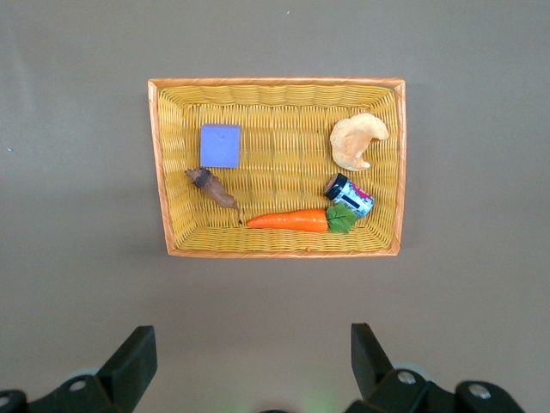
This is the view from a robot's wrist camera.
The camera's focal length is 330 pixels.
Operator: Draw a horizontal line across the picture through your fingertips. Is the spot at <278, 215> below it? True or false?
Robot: False.
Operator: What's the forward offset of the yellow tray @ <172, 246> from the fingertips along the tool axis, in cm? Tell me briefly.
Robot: I'd say 38.3 cm.
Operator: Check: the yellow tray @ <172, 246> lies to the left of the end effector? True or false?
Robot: True
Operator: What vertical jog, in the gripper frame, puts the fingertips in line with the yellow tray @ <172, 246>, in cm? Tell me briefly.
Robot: The gripper should go 4.8 cm down.
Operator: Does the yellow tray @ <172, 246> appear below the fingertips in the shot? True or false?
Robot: False.
